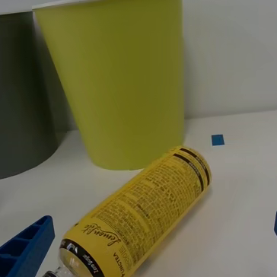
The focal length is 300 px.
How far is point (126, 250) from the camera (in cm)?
23.2
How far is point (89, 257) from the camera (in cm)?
21.8
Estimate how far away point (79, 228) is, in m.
0.23
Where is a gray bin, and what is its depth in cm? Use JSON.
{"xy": [14, 96], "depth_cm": 42.6}
